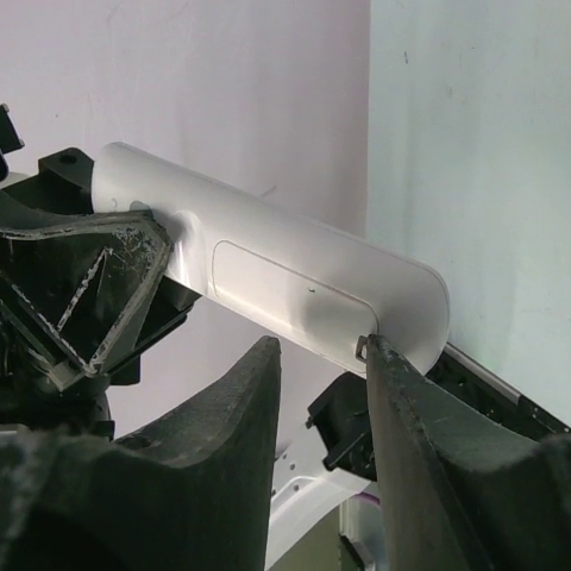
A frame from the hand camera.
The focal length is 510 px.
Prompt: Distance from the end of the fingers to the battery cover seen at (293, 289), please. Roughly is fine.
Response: About 2 cm

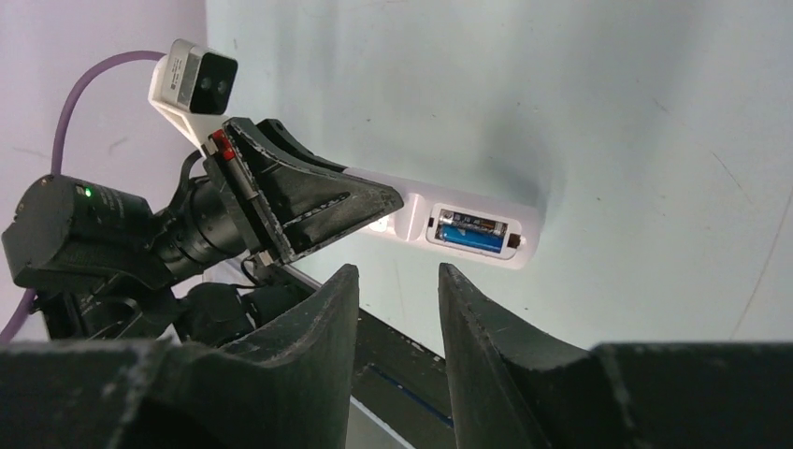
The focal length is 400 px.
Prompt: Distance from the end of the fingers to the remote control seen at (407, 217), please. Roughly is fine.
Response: About 12 cm

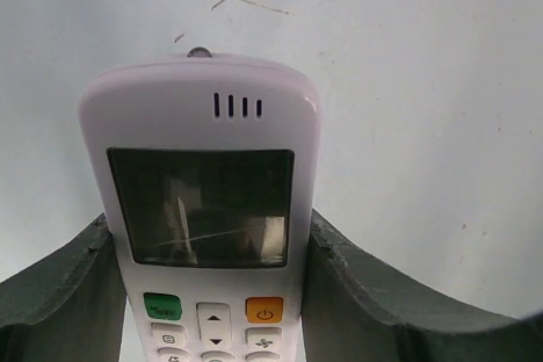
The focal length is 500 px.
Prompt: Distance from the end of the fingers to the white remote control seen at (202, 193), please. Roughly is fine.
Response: About 5 cm

